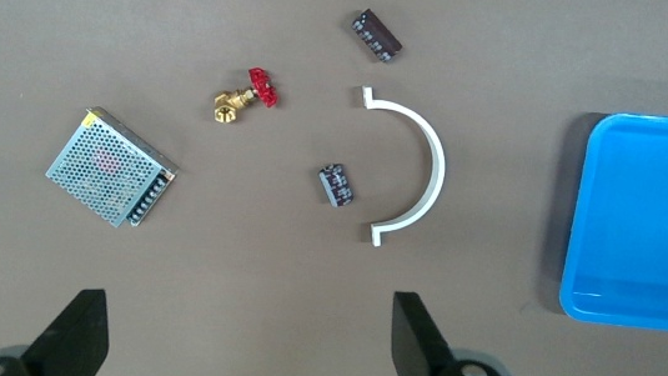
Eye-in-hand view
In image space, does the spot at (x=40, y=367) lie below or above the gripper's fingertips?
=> In the photo, the spot at (x=40, y=367) is below the gripper's fingertips.
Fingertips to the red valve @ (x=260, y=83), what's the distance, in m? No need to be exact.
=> The separation between the fingertips and the red valve @ (x=260, y=83) measures 0.41 meters.
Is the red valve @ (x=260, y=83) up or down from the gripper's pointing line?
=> For pointing at the red valve @ (x=260, y=83), the required vertical shift in gripper coordinates is up.
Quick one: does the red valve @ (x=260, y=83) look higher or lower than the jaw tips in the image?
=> In the image, the red valve @ (x=260, y=83) appears higher than the jaw tips.
